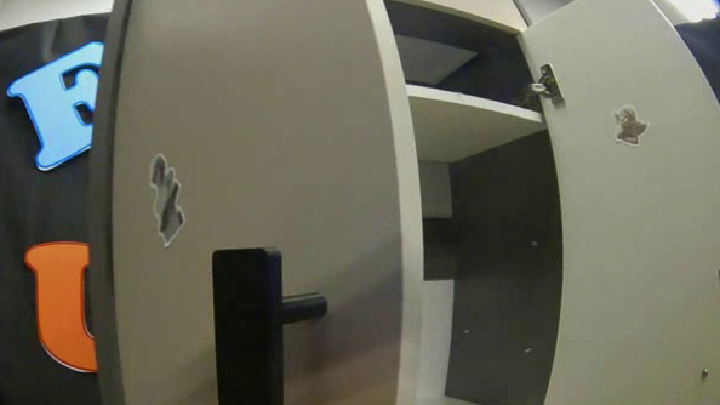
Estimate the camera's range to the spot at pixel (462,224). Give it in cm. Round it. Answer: 65 cm
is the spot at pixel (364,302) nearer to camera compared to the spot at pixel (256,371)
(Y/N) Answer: N
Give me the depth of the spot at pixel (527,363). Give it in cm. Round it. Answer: 45 cm
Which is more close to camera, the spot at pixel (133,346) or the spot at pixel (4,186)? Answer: the spot at pixel (133,346)
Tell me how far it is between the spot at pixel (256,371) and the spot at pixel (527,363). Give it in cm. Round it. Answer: 47 cm
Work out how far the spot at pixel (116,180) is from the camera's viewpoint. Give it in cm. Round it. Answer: 26 cm
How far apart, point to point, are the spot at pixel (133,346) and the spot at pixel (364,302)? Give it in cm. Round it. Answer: 20 cm
